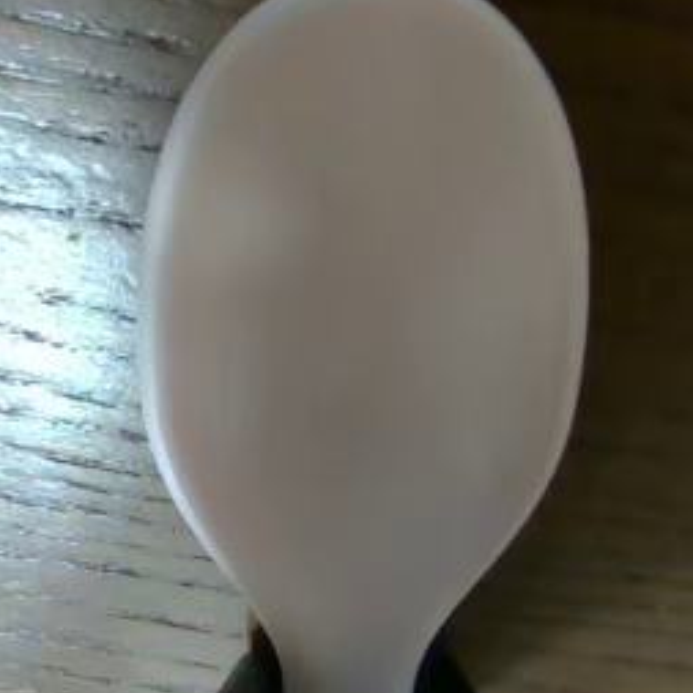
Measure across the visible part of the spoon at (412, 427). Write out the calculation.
Actual size: about 3.3 cm
Edges: (149, 427), (568, 427)
Size in pixels = 568 - 149 = 419 px
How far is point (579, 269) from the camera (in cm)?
6.4
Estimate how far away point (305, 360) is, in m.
0.067
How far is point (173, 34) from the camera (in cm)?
6.1
